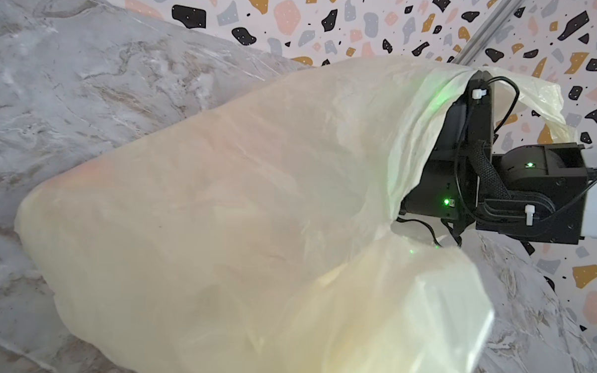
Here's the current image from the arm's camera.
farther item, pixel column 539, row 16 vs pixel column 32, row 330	pixel column 539, row 16
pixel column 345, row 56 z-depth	0.76 m
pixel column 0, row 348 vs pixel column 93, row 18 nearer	pixel column 0, row 348
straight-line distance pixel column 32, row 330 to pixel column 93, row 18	0.39 m
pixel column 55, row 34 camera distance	0.43 m
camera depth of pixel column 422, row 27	0.77 m
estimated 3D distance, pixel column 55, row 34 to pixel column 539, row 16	0.91 m
